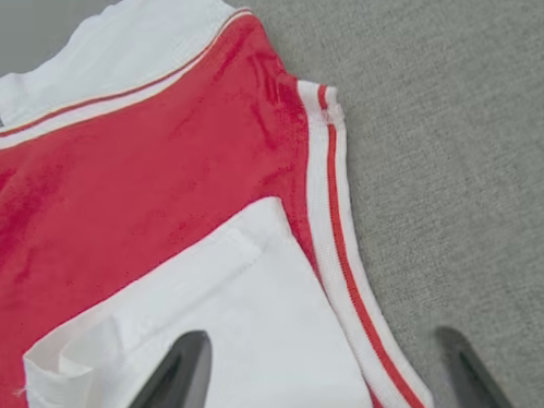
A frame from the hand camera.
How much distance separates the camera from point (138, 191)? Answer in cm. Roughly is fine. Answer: The depth of point (138, 191) is 24 cm.
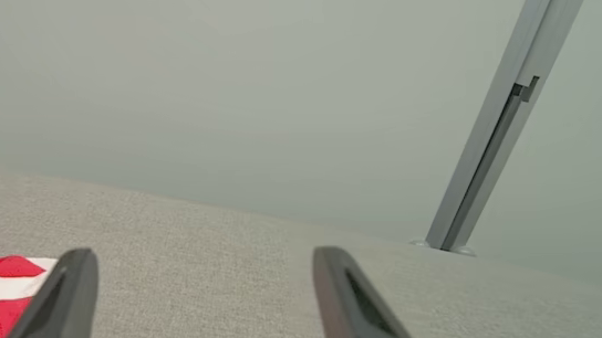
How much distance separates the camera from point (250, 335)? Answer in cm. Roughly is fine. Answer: The depth of point (250, 335) is 33 cm.
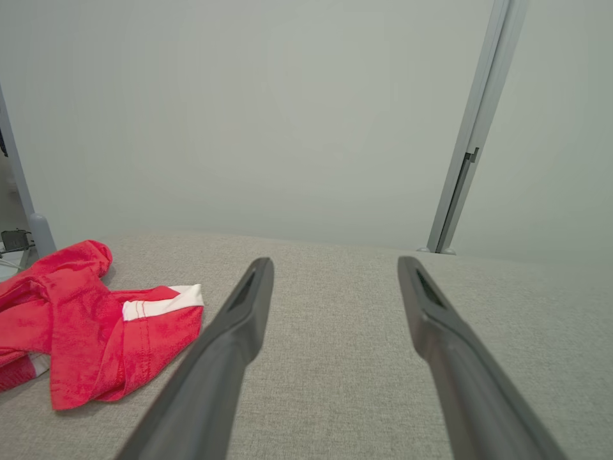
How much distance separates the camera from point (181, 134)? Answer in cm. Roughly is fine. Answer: The depth of point (181, 134) is 70 cm.
